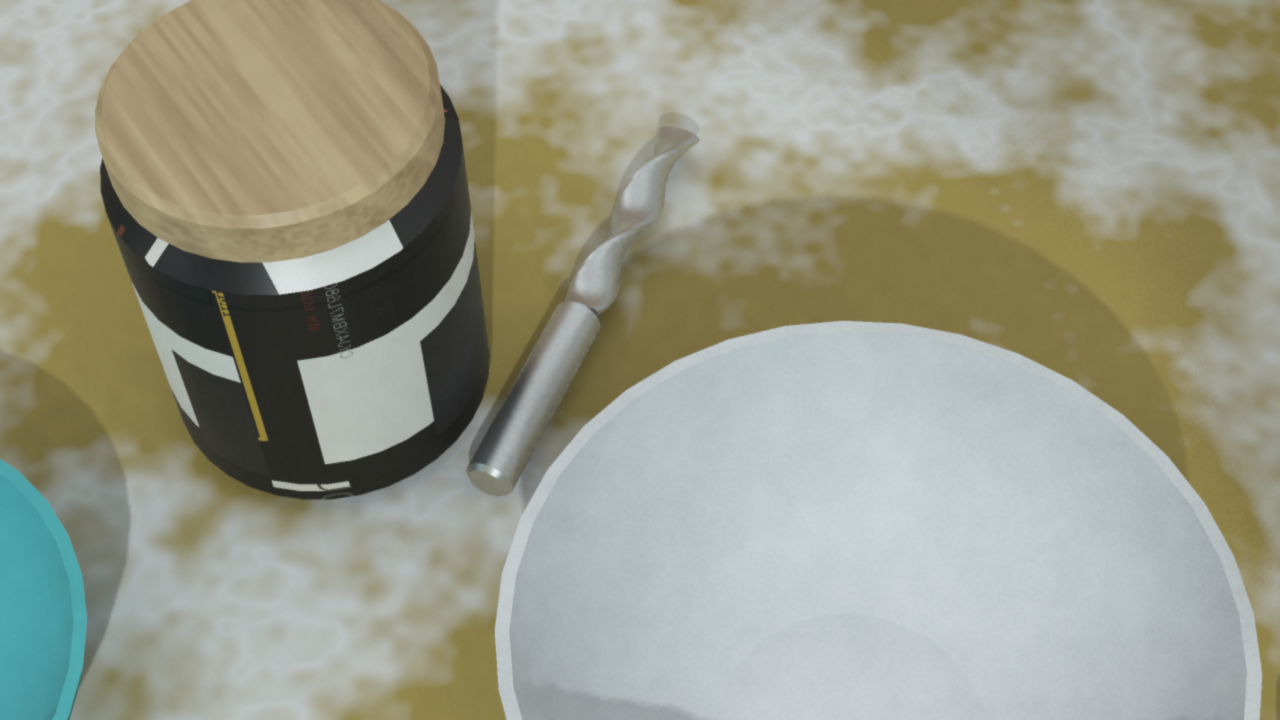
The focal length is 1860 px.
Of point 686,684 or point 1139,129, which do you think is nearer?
point 686,684

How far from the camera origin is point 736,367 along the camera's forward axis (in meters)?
0.429

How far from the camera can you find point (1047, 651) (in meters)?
0.431

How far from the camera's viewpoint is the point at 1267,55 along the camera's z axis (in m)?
0.561

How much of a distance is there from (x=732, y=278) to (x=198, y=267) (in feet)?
0.542

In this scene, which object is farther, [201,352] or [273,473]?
[273,473]

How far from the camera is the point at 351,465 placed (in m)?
0.454

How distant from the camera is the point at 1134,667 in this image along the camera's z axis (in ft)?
1.356

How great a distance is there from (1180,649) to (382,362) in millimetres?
188

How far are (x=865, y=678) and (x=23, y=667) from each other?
0.196 meters

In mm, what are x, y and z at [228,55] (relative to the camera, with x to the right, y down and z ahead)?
(-91, -67, 413)

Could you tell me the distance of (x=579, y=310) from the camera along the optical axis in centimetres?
49.0

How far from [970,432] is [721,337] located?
3.44 inches

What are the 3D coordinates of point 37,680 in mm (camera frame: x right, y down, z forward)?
(-138, 74, 428)

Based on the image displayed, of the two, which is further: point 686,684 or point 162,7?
point 162,7

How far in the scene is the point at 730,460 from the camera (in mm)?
441

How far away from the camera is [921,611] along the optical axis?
445mm

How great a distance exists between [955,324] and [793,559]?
3.61 inches

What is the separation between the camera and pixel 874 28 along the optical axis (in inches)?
22.44

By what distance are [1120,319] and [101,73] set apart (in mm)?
308

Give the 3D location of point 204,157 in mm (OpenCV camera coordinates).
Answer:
(-92, -43, 395)

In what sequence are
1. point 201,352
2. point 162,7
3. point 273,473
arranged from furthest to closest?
point 162,7
point 273,473
point 201,352

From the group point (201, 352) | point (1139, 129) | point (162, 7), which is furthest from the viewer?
point (162, 7)
